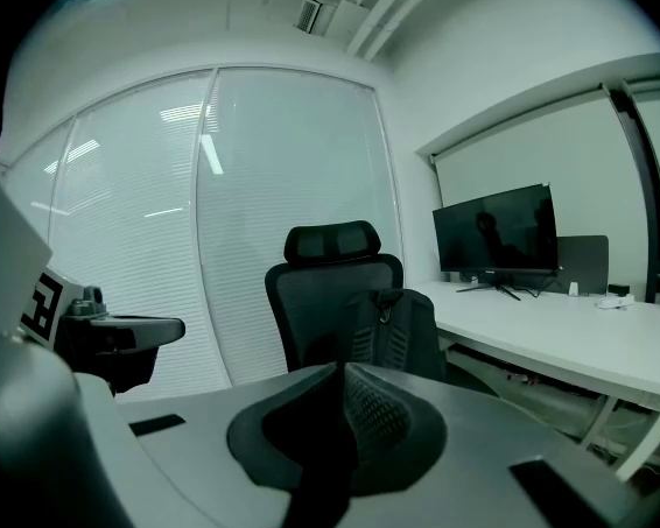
Prompt: Range to the chair seen at 329,282 (cm)? Number only.
Response: 68.5

Prompt: Which has the larger distance to the camera, the spot at pixel 316,281 or the bag seen at 405,326?
Response: spot at pixel 316,281

Prompt: Report the depth value at the spot at pixel 451,125. Measure in cm. Number only.
Response: 88.1

Prompt: How far off is the spot at pixel 184,275 from whoever took this picture (cm)? Number only.
Response: 72.2

